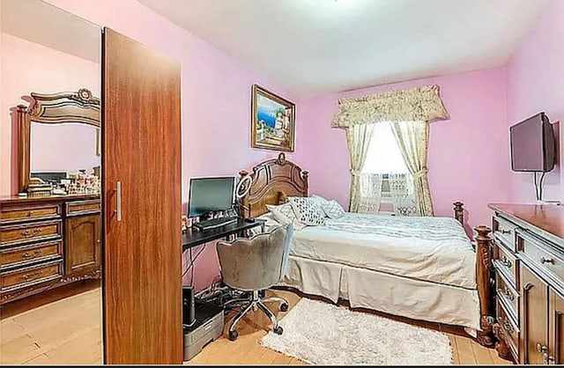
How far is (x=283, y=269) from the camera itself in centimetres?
269

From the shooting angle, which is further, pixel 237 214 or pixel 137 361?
pixel 237 214

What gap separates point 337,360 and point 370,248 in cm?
104

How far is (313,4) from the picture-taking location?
2.39 meters

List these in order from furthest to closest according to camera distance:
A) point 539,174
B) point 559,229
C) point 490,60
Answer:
point 490,60
point 539,174
point 559,229

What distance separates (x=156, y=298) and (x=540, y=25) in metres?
3.53

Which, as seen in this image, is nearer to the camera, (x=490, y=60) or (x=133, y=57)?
(x=133, y=57)

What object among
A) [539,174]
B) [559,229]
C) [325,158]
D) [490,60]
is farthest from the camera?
[325,158]

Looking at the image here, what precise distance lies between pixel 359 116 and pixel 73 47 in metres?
3.64

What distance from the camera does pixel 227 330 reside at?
8.22ft

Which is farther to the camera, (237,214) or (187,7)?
(237,214)

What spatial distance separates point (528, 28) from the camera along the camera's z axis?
2848 mm

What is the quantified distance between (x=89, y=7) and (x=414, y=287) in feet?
10.1

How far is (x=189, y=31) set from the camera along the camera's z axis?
2.87 metres

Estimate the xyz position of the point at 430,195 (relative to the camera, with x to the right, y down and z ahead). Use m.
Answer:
(1.98, 0.16, 4.35)

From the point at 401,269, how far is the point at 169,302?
181 centimetres

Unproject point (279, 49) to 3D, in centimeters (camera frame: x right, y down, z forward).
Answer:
(-2, -135, 327)

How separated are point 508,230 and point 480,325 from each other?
88 cm

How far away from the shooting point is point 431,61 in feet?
11.9

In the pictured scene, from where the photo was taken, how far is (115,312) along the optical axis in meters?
1.57

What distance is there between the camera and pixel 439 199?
4352 millimetres

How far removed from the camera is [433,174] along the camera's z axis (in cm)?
437

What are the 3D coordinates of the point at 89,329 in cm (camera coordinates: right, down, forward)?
(-99, 75, 168)
